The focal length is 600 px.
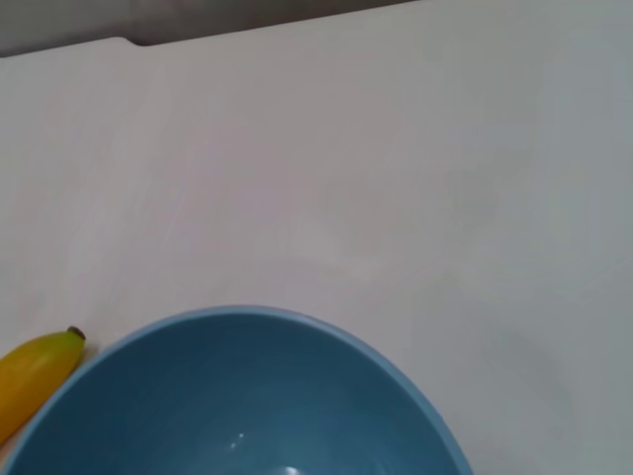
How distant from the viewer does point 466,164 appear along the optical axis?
0.37 meters

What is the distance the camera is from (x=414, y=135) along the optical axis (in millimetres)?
398

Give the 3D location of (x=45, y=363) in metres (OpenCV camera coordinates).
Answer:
(-0.163, 0.073, 0.353)

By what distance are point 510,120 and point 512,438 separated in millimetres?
200

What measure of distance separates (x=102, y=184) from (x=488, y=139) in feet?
0.94

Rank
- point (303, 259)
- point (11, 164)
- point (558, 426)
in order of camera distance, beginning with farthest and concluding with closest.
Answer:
1. point (11, 164)
2. point (303, 259)
3. point (558, 426)

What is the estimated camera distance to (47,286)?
1.386 ft

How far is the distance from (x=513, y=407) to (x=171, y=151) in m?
0.30

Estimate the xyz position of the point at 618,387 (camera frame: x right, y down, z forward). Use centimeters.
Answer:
(13.8, 7.0, 28.3)

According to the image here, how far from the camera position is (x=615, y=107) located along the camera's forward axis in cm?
36.5

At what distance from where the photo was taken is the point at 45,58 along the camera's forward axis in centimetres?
59.4

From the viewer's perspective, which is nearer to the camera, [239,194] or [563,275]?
[563,275]

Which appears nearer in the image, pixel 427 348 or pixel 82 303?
pixel 427 348

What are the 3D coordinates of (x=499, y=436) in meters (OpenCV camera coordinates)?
(0.083, 0.093, 0.282)

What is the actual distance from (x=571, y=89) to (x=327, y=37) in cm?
19.3

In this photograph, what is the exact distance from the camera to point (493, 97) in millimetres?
398

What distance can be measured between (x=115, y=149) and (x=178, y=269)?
5.70 inches

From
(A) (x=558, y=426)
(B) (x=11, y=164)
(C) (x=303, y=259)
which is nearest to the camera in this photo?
(A) (x=558, y=426)

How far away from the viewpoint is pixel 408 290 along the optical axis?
33.7cm

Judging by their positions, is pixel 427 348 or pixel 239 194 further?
pixel 239 194

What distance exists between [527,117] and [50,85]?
1.405ft

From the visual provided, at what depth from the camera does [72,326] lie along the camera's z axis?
398 mm

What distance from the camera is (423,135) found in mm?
396
